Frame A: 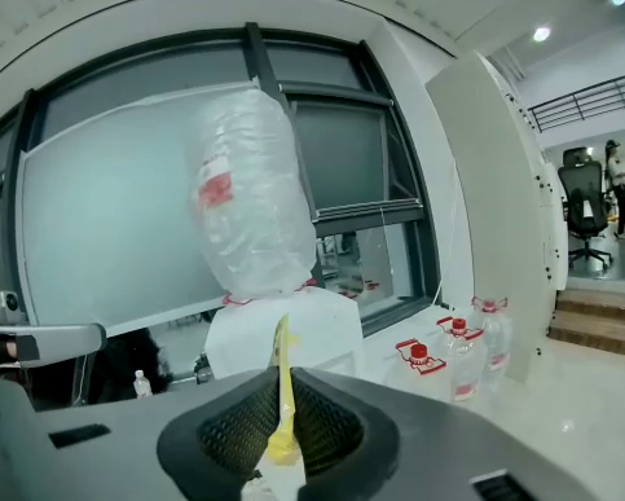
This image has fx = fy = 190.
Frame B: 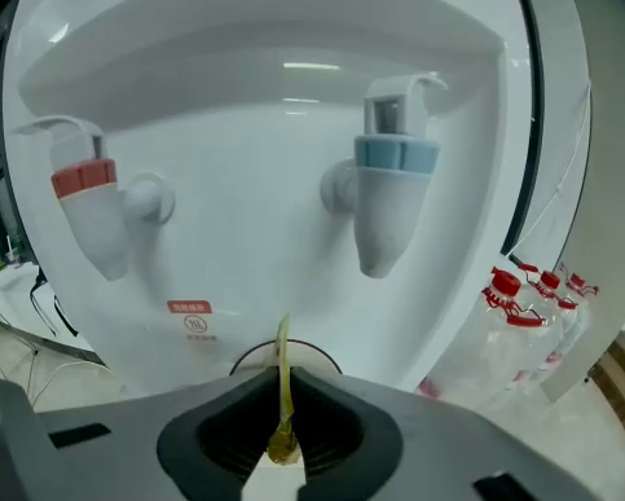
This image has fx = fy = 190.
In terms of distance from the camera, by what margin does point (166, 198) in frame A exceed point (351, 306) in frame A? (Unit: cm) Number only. 43.6
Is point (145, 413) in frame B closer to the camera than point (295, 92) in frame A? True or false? true
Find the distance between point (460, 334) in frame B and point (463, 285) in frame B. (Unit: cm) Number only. 40.7
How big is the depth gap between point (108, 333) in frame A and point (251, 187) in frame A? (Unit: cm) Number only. 27.4
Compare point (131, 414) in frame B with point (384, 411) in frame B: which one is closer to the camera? point (131, 414) in frame B
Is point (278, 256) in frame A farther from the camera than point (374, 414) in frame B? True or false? true
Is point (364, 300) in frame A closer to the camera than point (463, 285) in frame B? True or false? false
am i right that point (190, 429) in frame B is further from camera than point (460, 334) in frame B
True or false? false
